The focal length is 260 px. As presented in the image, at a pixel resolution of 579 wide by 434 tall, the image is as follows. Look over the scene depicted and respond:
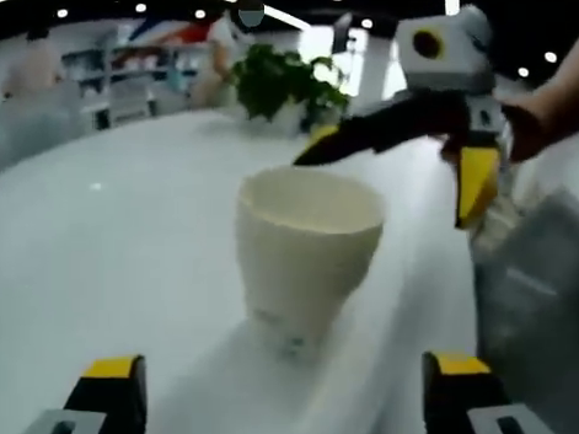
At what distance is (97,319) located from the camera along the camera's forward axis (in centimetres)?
16.0

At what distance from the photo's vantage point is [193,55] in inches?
175.02

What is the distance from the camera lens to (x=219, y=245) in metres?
0.272

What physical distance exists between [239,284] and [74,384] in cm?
16.7

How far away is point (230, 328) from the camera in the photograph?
18.2 cm

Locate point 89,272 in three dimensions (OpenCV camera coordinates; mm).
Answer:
(-202, 50, 202)

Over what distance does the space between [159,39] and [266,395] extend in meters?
5.764

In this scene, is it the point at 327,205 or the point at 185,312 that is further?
the point at 185,312

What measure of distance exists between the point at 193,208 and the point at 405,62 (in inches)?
11.83

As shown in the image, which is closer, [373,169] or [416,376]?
[416,376]

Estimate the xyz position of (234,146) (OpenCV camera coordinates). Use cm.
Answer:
(-13.6, -17.7, 63.1)

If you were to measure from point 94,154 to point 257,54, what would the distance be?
539mm

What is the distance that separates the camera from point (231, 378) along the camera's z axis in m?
0.146

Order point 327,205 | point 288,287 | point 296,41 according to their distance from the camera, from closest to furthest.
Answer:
point 288,287 → point 327,205 → point 296,41

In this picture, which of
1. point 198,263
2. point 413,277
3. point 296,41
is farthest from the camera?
point 296,41

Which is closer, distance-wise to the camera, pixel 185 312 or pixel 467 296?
pixel 185 312

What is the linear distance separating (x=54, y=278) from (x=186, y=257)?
153 millimetres

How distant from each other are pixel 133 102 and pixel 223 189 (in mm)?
2697

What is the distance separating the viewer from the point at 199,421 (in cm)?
11.4

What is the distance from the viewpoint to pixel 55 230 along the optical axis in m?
0.249

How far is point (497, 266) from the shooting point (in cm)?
26.7

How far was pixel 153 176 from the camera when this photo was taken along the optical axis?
1.386 ft

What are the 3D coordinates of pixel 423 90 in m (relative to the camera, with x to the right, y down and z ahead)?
(0.114, -0.111, 0.184)
